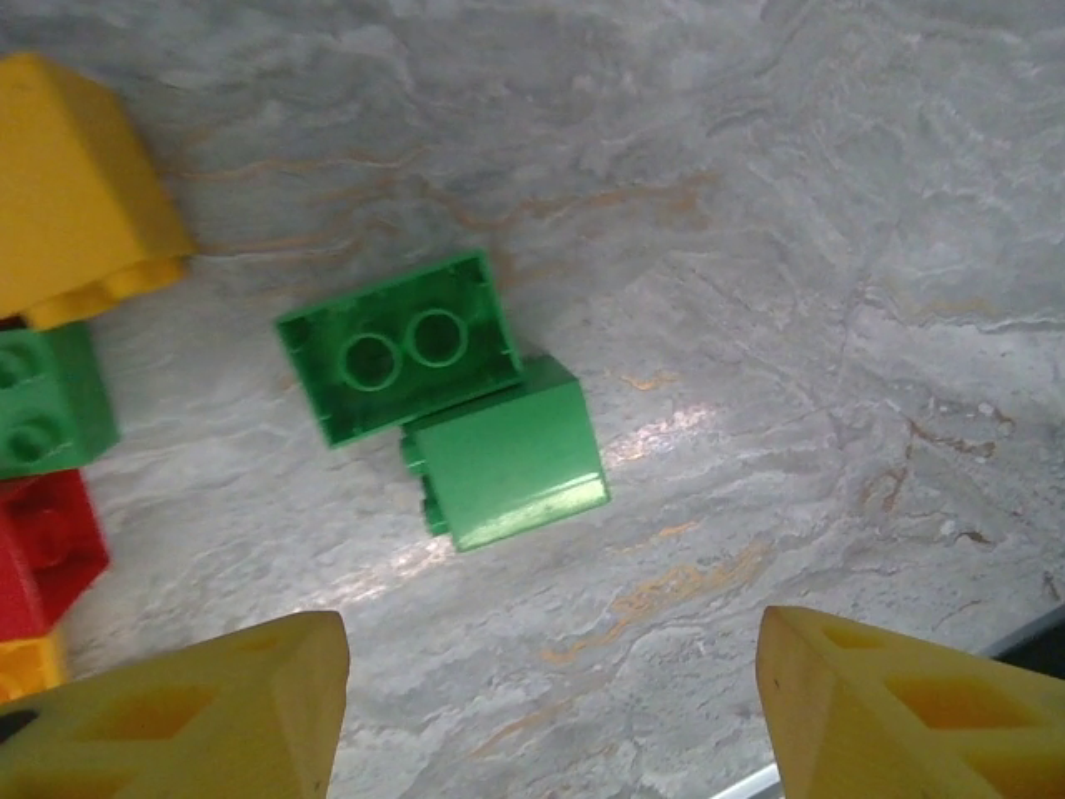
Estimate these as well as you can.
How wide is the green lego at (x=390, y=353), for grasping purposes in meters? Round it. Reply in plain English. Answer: The green lego at (x=390, y=353) has a width of 0.03 m.
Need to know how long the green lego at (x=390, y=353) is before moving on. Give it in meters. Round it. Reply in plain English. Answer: In the real world, the longest dimension of the green lego at (x=390, y=353) is about 0.05 m.
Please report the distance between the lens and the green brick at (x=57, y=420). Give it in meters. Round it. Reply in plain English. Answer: The depth of the green brick at (x=57, y=420) is 0.14 m.
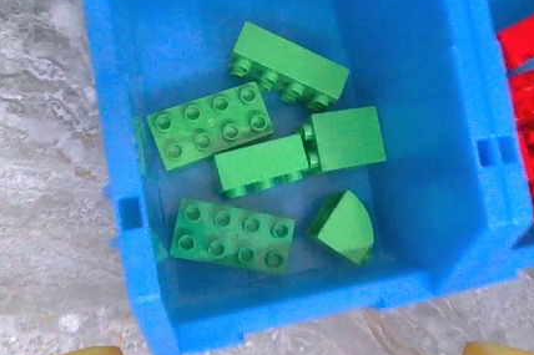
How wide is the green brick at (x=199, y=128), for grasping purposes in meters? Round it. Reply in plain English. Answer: The green brick at (x=199, y=128) has a width of 0.03 m.
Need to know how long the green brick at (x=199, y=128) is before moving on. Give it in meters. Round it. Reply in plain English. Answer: In the real world, the longest dimension of the green brick at (x=199, y=128) is about 0.06 m.
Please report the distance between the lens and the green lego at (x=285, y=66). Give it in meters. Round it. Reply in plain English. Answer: The depth of the green lego at (x=285, y=66) is 0.27 m.
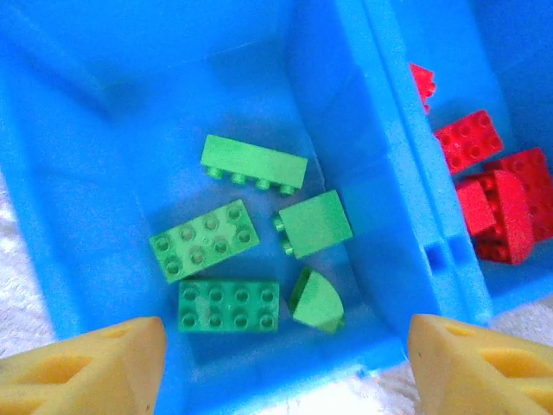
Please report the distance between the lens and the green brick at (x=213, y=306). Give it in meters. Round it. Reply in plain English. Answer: The depth of the green brick at (x=213, y=306) is 0.21 m.
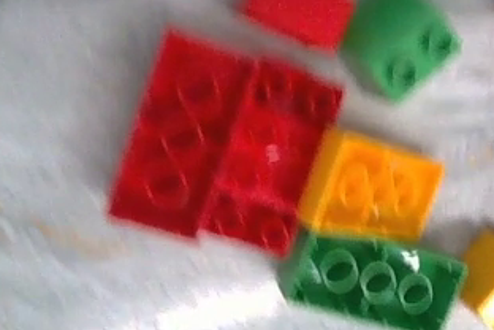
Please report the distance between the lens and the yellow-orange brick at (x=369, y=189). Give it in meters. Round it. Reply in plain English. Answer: The depth of the yellow-orange brick at (x=369, y=189) is 0.22 m.
